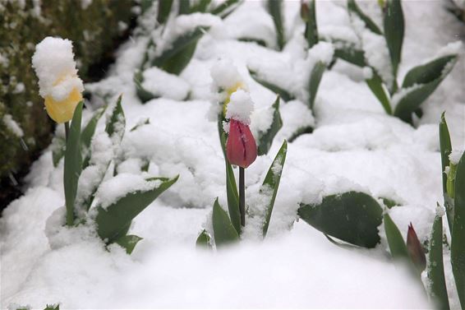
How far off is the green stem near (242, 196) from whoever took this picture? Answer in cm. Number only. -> 113
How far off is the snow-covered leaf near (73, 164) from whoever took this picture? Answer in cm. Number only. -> 120
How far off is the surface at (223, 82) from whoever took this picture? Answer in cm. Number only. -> 118
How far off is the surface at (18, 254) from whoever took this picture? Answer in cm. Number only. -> 133
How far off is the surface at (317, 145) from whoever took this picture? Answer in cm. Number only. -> 156
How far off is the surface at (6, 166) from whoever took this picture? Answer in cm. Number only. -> 152
